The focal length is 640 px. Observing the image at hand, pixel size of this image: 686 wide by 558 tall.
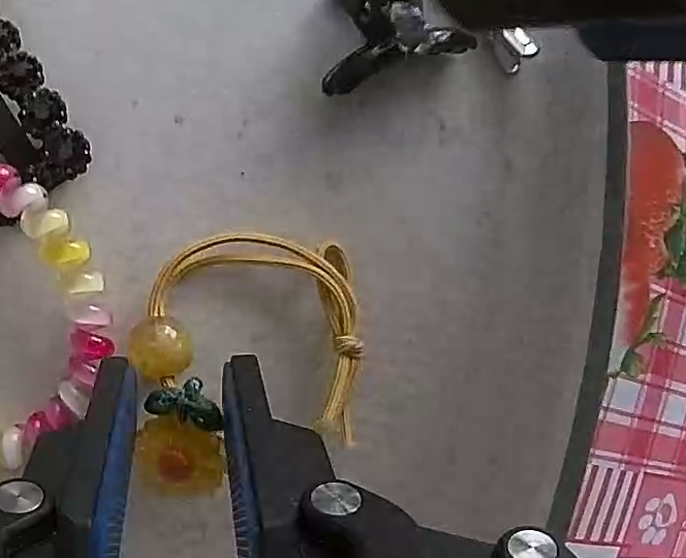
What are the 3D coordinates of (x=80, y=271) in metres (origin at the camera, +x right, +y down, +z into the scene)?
(-0.053, -0.001, 0.121)

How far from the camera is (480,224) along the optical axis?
158 millimetres

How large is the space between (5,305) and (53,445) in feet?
0.164

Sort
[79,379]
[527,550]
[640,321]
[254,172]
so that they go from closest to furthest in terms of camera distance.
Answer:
[527,550] → [79,379] → [254,172] → [640,321]

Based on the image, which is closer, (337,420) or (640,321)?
(337,420)

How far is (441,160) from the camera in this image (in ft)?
0.507

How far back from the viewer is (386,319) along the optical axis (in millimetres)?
150

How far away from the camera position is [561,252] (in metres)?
0.150

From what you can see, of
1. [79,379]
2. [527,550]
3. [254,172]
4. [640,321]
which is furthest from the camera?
[640,321]

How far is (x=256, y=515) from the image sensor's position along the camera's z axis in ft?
0.261

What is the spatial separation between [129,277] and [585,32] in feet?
0.372

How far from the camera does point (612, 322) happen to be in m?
0.136

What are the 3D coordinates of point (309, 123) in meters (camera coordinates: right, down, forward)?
(-0.007, -0.035, 0.144)

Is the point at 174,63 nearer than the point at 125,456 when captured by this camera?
No

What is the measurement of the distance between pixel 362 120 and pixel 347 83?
0.012 m

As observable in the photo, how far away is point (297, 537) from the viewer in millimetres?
78

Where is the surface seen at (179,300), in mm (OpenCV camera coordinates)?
(-35, 5, 134)

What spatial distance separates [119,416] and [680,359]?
17.5cm

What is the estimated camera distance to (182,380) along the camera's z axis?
0.134 meters

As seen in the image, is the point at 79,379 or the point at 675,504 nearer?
the point at 79,379

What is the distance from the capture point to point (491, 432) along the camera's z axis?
6.27 inches

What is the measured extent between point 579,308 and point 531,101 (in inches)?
2.27

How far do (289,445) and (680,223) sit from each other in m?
0.157
